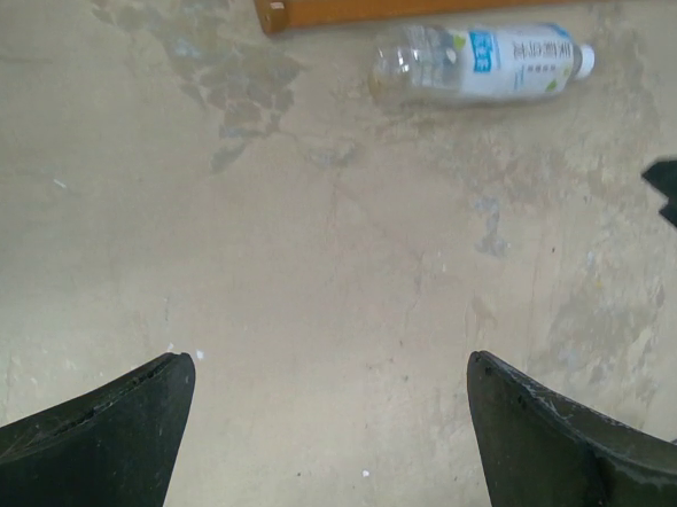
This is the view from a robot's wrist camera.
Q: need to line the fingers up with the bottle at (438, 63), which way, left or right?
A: right
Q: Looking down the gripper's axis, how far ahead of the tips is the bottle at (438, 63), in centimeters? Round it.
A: Approximately 30 cm.
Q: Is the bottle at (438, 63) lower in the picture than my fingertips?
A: No.
